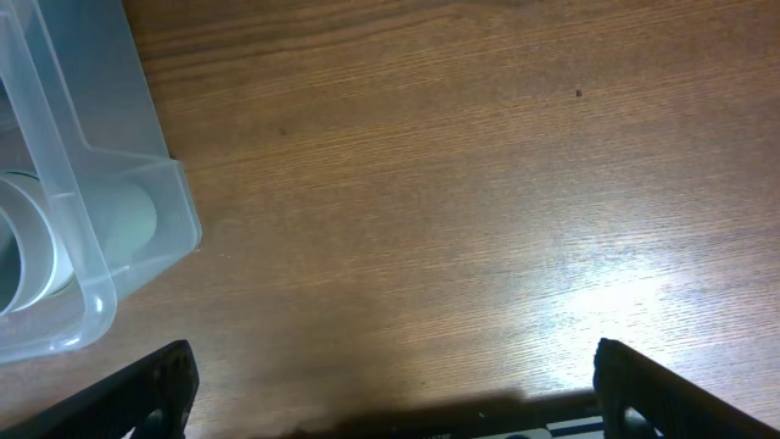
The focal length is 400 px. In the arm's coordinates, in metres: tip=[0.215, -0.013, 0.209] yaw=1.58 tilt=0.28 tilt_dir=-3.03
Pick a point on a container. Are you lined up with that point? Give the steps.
Container: at (93, 90)
Where the gripper would land: (396, 222)
Error right in the image ≈ -0.224 m
Error up in the image ≈ 0.097 m
Image right, in the arm's axes = (cos(yaw), sin(yaw)) = (cos(1.58), sin(1.58)) = (-0.009, 1.000)
Image up, in the arm's axes = (-sin(yaw), cos(yaw)) = (-1.000, -0.009)
Move = error right · image right + error up · image up = -0.224 · (-0.009, 1.000) + 0.097 · (-1.000, -0.009) = (-0.095, -0.225) m
Target = tip + move = (0.215, -0.013) + (-0.095, -0.225) = (0.120, -0.238) m
Distance to move = √((-0.095)² + (-0.225)²) = 0.244 m
Lined up (within 0.02 m)? 0.244 ≥ 0.02, so no
